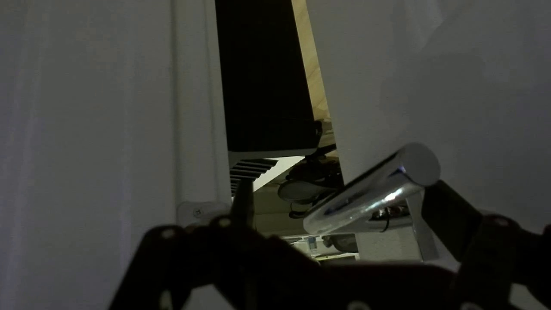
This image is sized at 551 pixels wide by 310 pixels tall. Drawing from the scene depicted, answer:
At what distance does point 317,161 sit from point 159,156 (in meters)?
2.651

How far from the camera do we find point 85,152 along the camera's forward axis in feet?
0.700

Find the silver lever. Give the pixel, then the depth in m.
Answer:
[369,193], 0.145 m

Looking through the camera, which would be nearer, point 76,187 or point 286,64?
point 76,187

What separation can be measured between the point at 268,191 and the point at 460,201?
10.833ft

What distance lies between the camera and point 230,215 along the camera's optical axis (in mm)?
121

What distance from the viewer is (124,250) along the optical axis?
201 millimetres

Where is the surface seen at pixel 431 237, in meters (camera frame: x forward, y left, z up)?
(0.202, -0.098, -0.052)

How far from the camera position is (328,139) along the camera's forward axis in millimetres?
2825

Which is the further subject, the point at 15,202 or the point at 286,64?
the point at 286,64

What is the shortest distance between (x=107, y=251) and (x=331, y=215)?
0.140 meters

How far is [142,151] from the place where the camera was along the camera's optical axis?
22.7 centimetres

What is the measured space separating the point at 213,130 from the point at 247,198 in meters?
0.146

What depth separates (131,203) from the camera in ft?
0.695

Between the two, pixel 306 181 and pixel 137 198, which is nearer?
pixel 137 198

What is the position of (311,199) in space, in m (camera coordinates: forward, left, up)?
(2.804, -0.302, -0.388)

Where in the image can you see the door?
[451, 86]

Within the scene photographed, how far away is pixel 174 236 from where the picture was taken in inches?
4.15

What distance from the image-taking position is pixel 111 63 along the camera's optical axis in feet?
0.798
